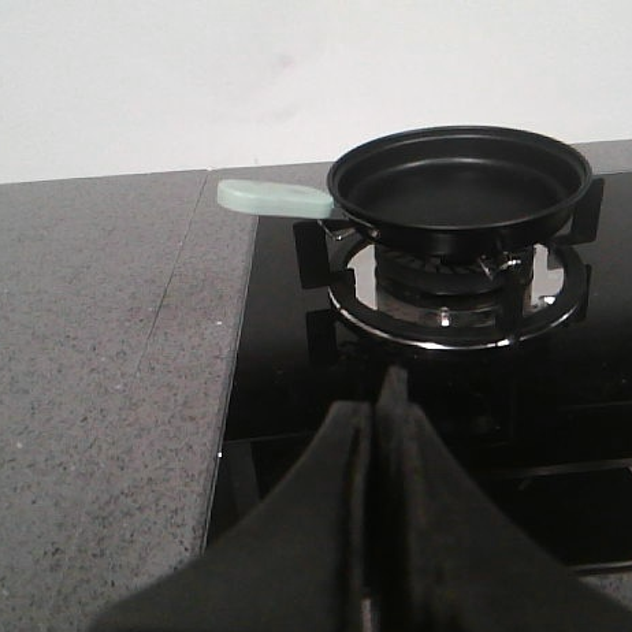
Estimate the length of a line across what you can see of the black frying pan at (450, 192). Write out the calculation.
Real size ≈ 20.3 cm
Edges: (218, 193), (586, 193)
Size in the image = 586 - 218 = 368 px
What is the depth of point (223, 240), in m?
0.560
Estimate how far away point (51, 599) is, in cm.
27.8
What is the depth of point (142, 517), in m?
0.313
